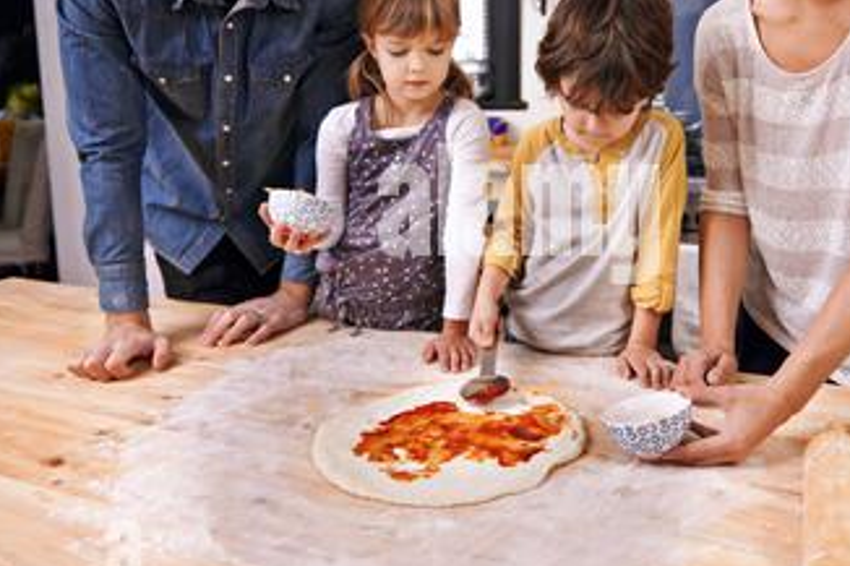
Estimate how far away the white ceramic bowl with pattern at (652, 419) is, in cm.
93.4
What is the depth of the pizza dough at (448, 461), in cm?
102.3
